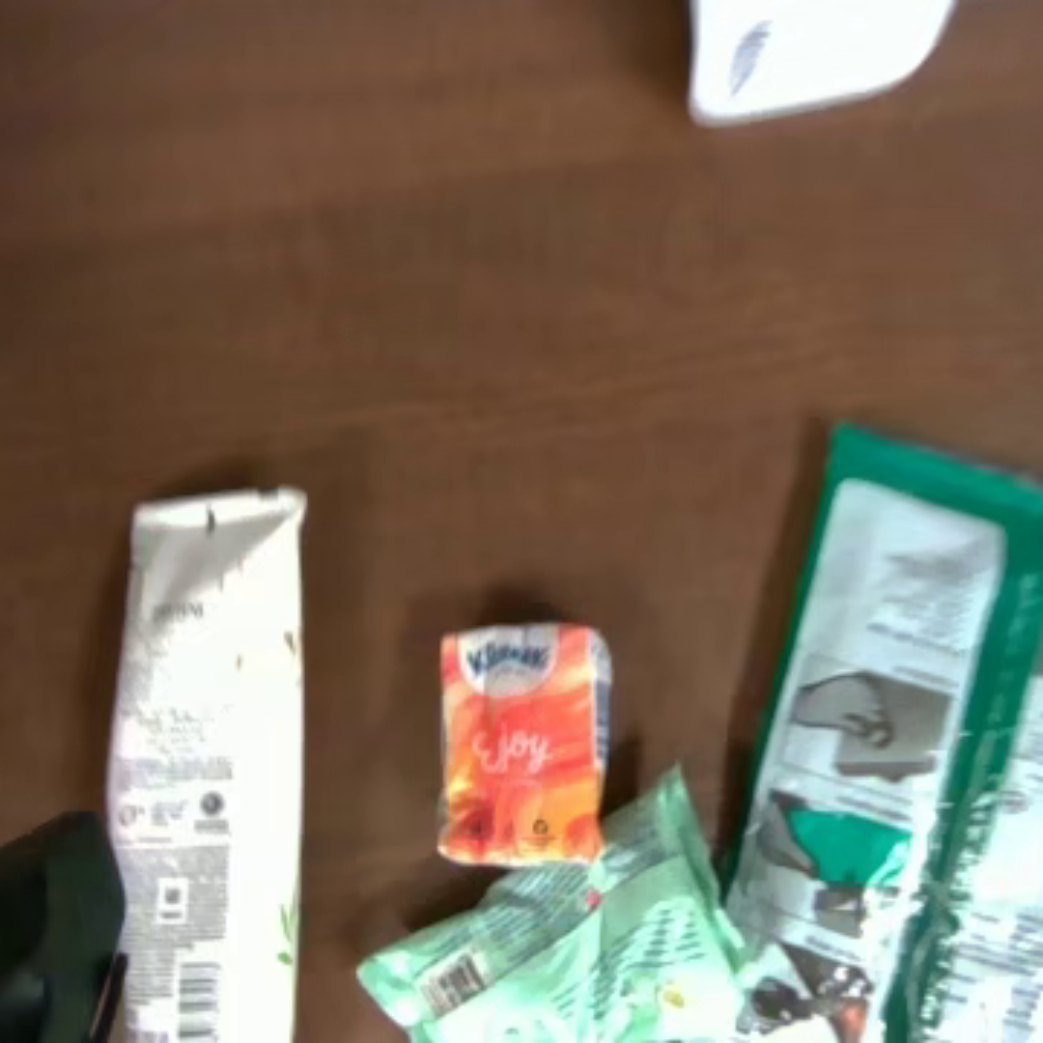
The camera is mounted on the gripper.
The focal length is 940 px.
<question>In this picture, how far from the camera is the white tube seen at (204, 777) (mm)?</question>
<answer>That's 305mm.</answer>
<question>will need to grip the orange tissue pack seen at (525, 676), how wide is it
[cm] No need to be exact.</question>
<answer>About 5cm, judging by the image.</answer>
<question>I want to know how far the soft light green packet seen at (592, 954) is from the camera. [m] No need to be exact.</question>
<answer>Depth: 0.30m.</answer>
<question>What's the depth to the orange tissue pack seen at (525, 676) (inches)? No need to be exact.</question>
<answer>I'd say 12in.</answer>
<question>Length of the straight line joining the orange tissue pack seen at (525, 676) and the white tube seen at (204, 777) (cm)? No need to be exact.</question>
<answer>My estimate is 11cm.</answer>
